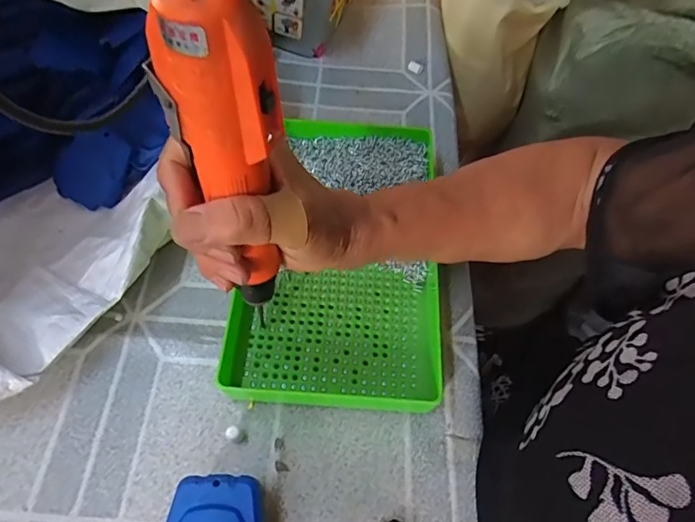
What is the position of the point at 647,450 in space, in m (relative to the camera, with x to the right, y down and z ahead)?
(0.118, 0.075, 0.190)

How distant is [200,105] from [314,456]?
237mm

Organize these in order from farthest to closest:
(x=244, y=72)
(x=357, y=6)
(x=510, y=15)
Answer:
1. (x=357, y=6)
2. (x=510, y=15)
3. (x=244, y=72)

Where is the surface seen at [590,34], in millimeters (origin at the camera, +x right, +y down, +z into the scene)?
(254, -236, 503)

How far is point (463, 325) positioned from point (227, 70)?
0.267 meters

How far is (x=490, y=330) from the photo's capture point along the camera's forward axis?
1.613ft

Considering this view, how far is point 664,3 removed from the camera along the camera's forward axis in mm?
542

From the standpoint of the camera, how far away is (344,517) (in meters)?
0.302

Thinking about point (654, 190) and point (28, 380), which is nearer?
point (654, 190)

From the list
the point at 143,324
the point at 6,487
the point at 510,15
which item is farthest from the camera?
the point at 510,15

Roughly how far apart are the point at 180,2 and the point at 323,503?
284 millimetres

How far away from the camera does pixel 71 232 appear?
38.6cm

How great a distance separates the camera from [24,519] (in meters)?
0.291

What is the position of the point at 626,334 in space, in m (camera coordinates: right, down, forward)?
(0.132, 0.035, 0.227)

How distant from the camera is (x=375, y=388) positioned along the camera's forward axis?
0.336 meters

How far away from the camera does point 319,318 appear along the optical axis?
359 millimetres

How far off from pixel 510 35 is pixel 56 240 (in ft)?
1.523

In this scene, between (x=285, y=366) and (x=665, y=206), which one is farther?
(x=285, y=366)

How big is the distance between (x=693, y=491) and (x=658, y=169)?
0.564 ft

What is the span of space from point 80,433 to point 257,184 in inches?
8.73

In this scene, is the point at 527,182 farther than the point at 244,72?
Yes

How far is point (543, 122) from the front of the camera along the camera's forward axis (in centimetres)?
54.8

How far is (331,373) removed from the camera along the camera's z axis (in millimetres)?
340
